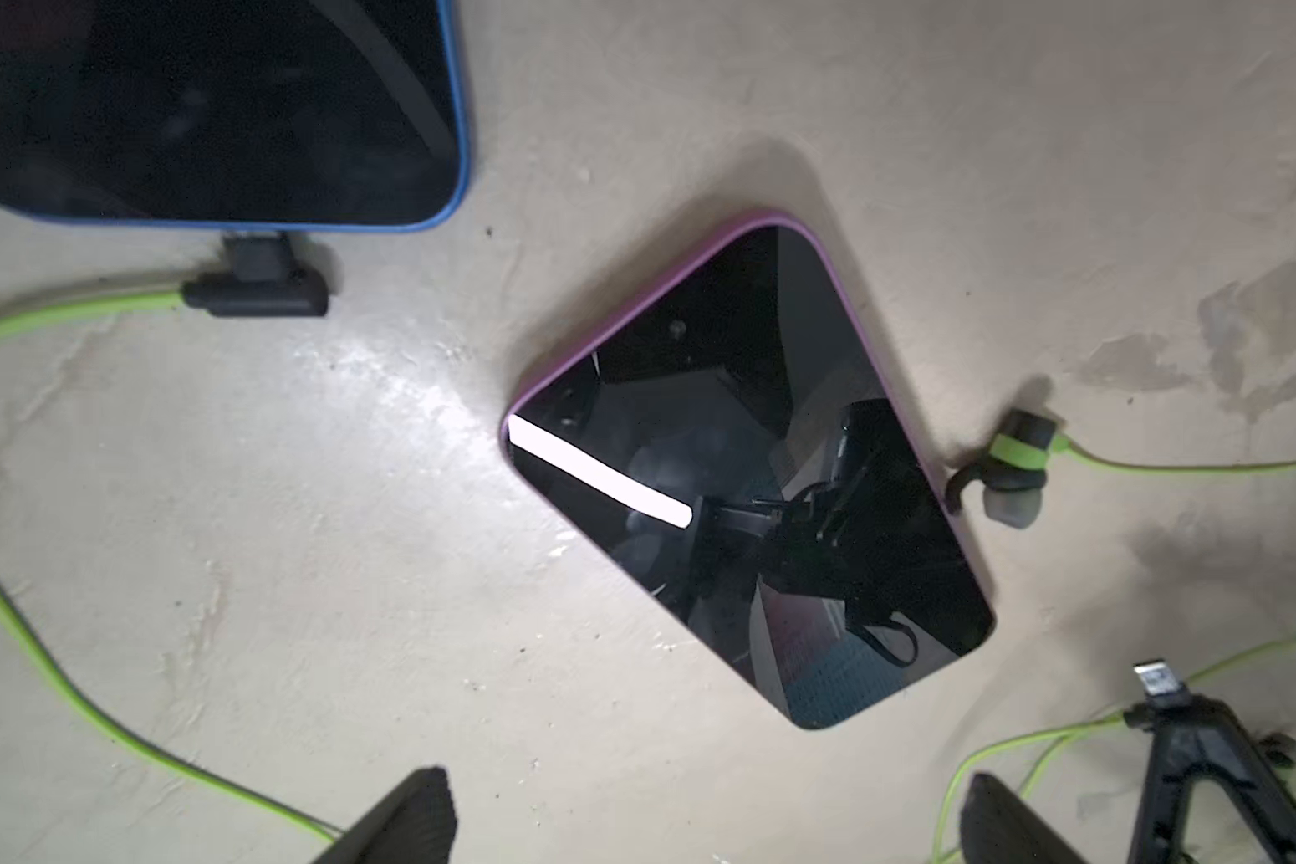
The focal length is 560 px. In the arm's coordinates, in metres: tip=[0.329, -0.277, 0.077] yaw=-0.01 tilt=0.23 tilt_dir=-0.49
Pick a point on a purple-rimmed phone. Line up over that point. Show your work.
Purple-rimmed phone: at (748, 466)
Where the gripper would land: (671, 572)
Error right in the picture: about 0.019 m
Error up in the picture: about 0.028 m
Picture right, in the arm's axes = (cos(yaw), sin(yaw)) = (cos(-0.01), sin(-0.01)) = (1.000, -0.010)
Picture up, in the arm's axes = (-sin(yaw), cos(yaw)) = (0.010, 1.000)
Move = error right * picture right + error up * picture up = 0.019 * (1.000, -0.010) + 0.028 * (0.010, 1.000) = (0.019, 0.028) m
Target = tip + move = (0.329, -0.277) + (0.019, 0.028) = (0.348, -0.249) m
Length of the move = sqrt(0.019^2 + 0.028^2) = 0.034 m
Lined up before the move (within 0.02 m)? 0.034 >= 0.02, so no
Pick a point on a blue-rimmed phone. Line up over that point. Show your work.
Blue-rimmed phone: at (198, 109)
Where the gripper would land: (671, 572)
Error right in the picture: about -0.062 m
Error up in the picture: about 0.093 m
Picture right, in the arm's axes = (cos(yaw), sin(yaw)) = (cos(-0.01), sin(-0.01)) = (1.000, -0.010)
Picture up, in the arm's axes = (-sin(yaw), cos(yaw)) = (0.010, 1.000)
Move = error right * picture right + error up * picture up = -0.062 * (1.000, -0.010) + 0.093 * (0.010, 1.000) = (-0.061, 0.094) m
Target = tip + move = (0.329, -0.277) + (-0.061, 0.094) = (0.268, -0.183) m
Length of the move = sqrt((-0.061)^2 + 0.094^2) = 0.112 m
Lined up before the move (within 0.02 m)? 0.112 >= 0.02, so no
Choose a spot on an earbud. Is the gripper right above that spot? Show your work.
Earbud: at (1016, 466)
Where the gripper would land: (671, 572)
Error right in the picture: about 0.086 m
Error up in the picture: about 0.023 m
Picture right, in the arm's axes = (cos(yaw), sin(yaw)) = (cos(-0.01), sin(-0.01)) = (1.000, -0.010)
Picture up, in the arm's axes = (-sin(yaw), cos(yaw)) = (0.010, 1.000)
Move = error right * picture right + error up * picture up = 0.086 * (1.000, -0.010) + 0.023 * (0.010, 1.000) = (0.086, 0.022) m
Target = tip + move = (0.329, -0.277) + (0.086, 0.022) = (0.415, -0.255) m
Length of the move = sqrt(0.086^2 + 0.022^2) = 0.089 m
Lined up (within 0.02 m)? 0.089 >= 0.02, so no
